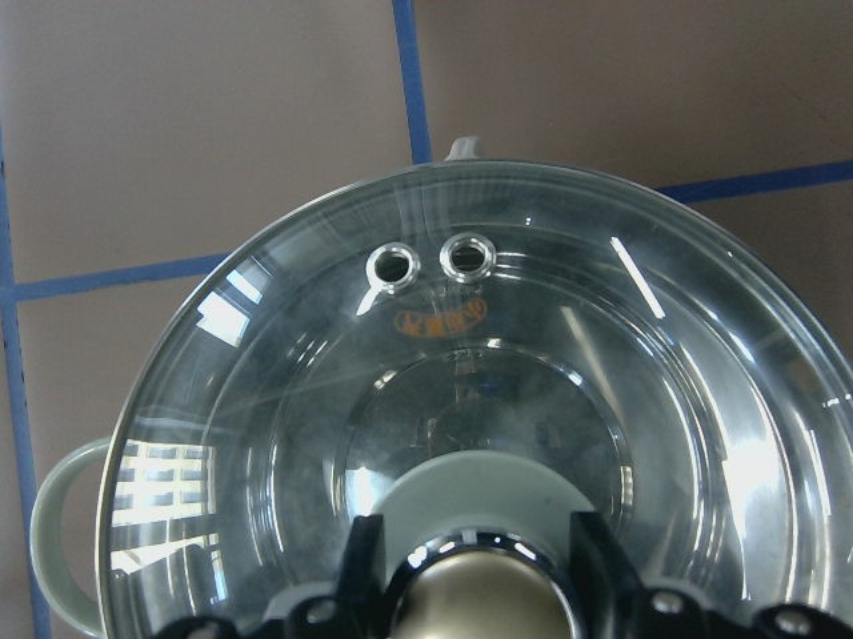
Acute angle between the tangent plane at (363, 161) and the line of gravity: 90°
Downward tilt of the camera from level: 84°
